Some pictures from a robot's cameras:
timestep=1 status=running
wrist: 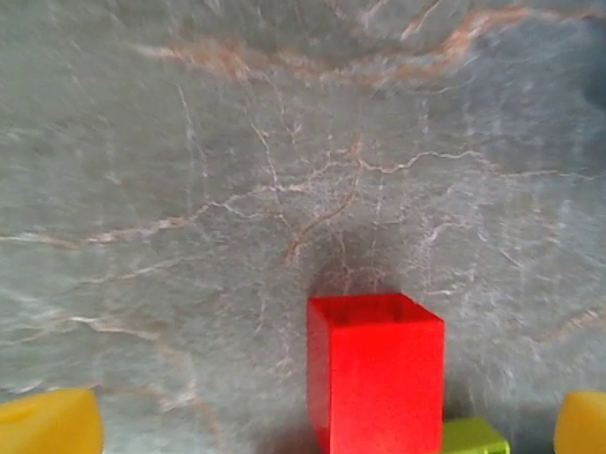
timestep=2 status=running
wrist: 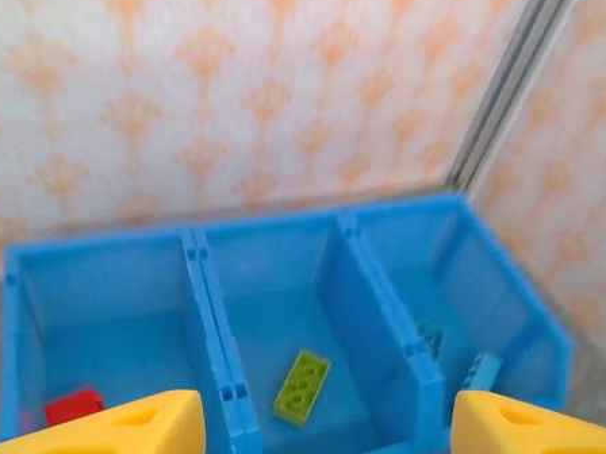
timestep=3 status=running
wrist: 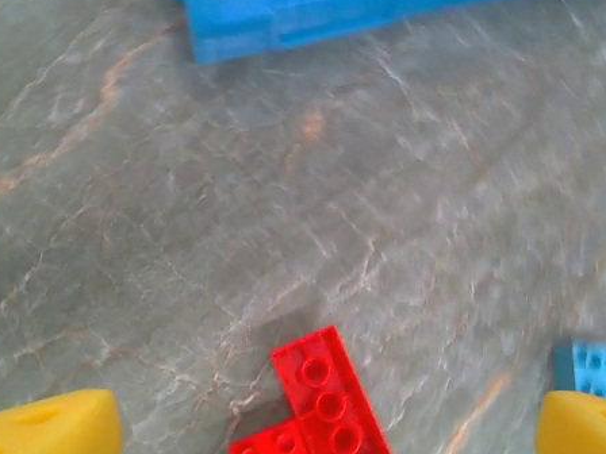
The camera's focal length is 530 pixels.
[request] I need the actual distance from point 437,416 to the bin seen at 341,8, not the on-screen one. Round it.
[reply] 21 cm
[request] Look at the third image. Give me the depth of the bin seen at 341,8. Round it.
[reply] 27 cm
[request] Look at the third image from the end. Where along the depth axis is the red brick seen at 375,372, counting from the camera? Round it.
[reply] 14 cm
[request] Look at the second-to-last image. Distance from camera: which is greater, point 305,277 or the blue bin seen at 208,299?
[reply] point 305,277
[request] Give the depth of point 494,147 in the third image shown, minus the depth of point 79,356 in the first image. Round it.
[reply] 15 cm
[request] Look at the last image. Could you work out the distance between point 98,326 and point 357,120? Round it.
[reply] 17 cm
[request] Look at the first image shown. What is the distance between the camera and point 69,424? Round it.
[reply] 9 cm
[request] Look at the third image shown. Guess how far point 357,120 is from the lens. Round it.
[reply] 30 cm
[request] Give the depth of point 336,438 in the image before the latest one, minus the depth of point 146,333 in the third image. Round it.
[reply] 23 cm
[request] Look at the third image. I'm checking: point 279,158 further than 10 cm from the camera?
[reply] yes
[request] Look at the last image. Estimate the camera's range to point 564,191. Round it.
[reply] 30 cm
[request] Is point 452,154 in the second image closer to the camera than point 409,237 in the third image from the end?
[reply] no
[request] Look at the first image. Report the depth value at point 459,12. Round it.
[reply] 16 cm
